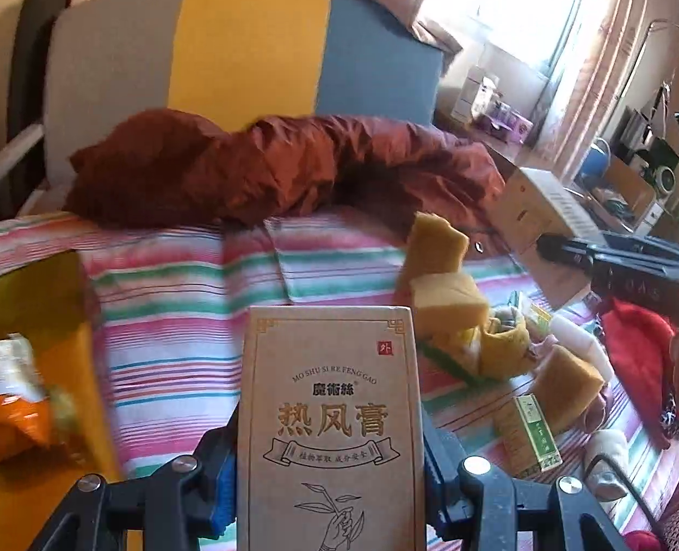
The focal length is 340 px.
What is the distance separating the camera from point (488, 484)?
0.062 m

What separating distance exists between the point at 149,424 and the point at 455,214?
15.84 inches

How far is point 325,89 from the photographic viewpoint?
78.8 centimetres

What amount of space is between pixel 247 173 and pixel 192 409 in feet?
0.685

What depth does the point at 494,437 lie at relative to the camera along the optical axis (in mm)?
234

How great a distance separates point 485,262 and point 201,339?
367 millimetres

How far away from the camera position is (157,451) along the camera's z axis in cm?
16.7

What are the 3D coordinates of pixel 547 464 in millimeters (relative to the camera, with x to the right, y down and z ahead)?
(163, 140, 191)

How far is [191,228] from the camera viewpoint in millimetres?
327

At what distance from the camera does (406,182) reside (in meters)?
0.406

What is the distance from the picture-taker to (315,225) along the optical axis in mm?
377

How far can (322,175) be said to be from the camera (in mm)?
359

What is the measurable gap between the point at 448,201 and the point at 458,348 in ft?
0.698

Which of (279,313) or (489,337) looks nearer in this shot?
(279,313)

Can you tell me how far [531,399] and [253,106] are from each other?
833 mm

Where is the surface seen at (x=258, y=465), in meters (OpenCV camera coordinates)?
(-0.021, 0.049, 0.075)

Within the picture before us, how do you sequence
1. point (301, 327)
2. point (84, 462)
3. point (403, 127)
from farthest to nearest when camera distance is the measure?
1. point (403, 127)
2. point (84, 462)
3. point (301, 327)

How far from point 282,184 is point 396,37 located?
0.750m

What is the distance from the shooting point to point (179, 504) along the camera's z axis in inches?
2.14

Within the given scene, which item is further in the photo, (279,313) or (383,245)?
(383,245)

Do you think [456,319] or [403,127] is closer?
[456,319]

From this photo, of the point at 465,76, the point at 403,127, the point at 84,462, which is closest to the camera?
the point at 84,462

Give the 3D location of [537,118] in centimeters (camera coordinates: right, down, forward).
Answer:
(93.9, -77.6, 127.1)
